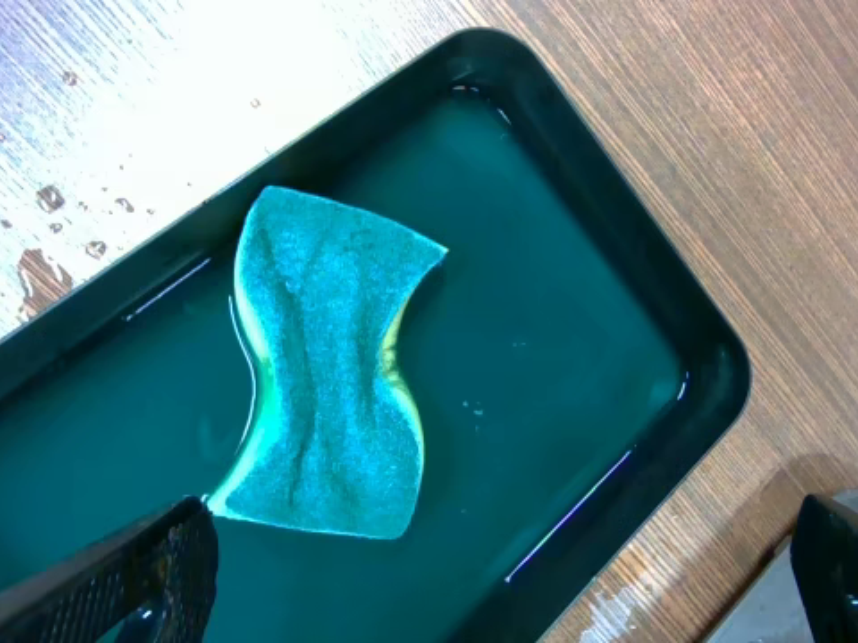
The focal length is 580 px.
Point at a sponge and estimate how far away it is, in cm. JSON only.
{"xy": [329, 386], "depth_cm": 19.4}
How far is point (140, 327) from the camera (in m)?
0.21
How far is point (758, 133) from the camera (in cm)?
30.5
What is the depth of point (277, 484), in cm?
18.8
